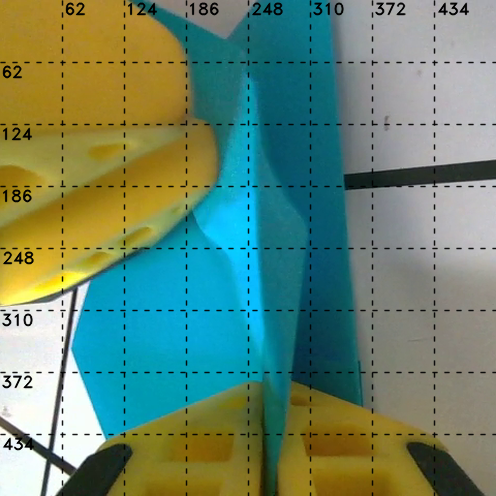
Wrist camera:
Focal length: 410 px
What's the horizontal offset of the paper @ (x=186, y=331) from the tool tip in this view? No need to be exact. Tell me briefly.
For the paper @ (x=186, y=331): 0.02m to the left.
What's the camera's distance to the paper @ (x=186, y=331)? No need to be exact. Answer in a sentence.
It's 0.12m away.
